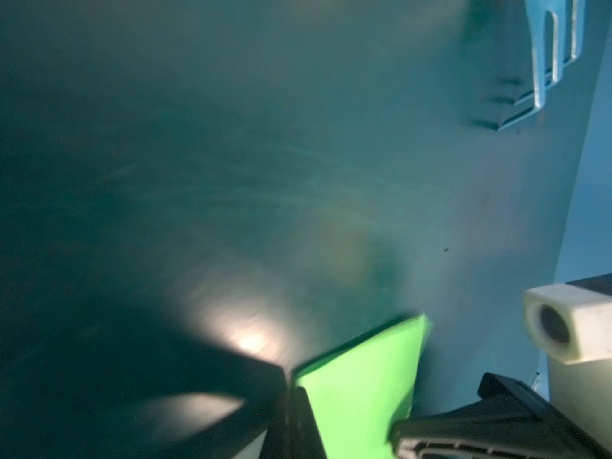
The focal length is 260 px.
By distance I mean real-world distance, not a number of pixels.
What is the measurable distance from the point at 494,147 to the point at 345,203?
156 millimetres

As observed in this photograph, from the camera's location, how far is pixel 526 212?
0.909 ft

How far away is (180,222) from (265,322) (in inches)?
1.65

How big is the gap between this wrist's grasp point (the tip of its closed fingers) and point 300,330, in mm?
20

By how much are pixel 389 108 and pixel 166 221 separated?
0.097 metres

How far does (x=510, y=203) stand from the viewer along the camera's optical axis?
0.237 m

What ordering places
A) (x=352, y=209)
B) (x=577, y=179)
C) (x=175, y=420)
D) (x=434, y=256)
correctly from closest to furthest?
(x=175, y=420) < (x=352, y=209) < (x=434, y=256) < (x=577, y=179)

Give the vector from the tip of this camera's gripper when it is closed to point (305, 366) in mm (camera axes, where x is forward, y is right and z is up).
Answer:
(9, 6, 4)

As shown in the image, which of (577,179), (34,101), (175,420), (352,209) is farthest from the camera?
(577,179)

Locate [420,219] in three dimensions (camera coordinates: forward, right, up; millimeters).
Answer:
(140, 60, 4)

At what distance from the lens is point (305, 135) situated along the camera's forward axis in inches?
3.39

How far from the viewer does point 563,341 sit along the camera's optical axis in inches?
5.17

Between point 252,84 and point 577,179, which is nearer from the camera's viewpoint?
point 252,84

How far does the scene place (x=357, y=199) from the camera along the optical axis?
10.7cm

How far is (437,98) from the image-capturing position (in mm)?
134

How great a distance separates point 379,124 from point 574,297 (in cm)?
12.9

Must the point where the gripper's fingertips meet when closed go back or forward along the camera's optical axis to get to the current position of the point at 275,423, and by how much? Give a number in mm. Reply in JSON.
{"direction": "back", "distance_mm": 20}

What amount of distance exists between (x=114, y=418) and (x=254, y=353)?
40 mm

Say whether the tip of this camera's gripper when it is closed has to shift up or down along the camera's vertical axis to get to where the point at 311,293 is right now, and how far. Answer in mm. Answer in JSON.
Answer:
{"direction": "up", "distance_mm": 32}

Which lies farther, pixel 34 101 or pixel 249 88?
pixel 249 88

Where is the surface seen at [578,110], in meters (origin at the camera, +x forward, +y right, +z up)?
(0.362, 0.353, 0.144)

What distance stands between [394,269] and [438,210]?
0.047 m

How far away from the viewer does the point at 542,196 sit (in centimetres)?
30.8

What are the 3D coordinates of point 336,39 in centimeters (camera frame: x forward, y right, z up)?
(8.9, 1.0, 5.9)

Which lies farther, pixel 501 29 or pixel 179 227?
pixel 501 29

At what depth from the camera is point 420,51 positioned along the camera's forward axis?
12.0 centimetres

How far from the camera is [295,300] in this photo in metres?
0.093
